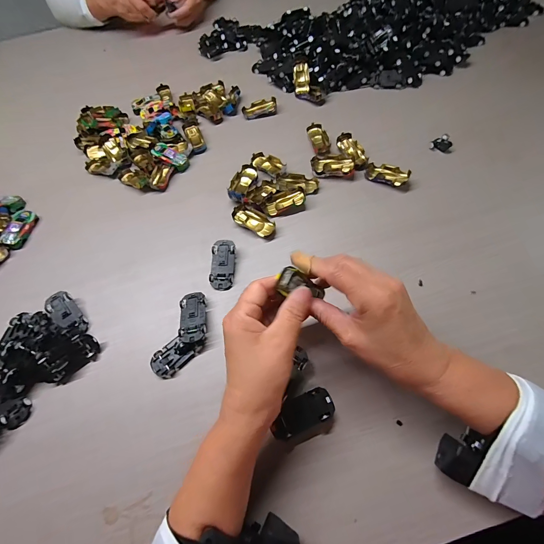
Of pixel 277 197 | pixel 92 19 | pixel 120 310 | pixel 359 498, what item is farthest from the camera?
pixel 92 19

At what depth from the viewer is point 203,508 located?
205 millimetres

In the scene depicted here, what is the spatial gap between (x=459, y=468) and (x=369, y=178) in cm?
36.2

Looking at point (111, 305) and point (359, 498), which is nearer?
point (359, 498)

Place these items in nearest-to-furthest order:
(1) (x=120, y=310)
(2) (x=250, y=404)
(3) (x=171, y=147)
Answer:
(2) (x=250, y=404) < (1) (x=120, y=310) < (3) (x=171, y=147)

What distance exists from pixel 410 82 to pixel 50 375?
71.9 centimetres

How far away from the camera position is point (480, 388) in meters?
0.224

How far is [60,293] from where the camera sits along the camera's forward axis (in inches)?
14.52

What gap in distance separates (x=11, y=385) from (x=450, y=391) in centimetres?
43.6

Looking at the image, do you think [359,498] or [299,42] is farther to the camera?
[299,42]

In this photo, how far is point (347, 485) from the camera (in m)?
0.268

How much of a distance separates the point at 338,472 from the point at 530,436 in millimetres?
157

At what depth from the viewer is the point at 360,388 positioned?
0.304 m

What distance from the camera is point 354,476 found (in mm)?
271

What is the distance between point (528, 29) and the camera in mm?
588

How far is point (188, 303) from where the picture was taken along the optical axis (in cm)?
35.5

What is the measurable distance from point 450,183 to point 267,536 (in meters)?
0.469

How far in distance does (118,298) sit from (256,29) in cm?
67.5

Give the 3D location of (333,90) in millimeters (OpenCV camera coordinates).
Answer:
(115, -341, 545)

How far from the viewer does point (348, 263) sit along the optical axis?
0.248 meters

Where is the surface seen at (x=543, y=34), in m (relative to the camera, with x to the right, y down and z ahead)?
(0.545, -0.476, 0.580)

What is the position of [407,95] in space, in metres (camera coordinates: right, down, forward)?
(0.249, -0.326, 0.533)
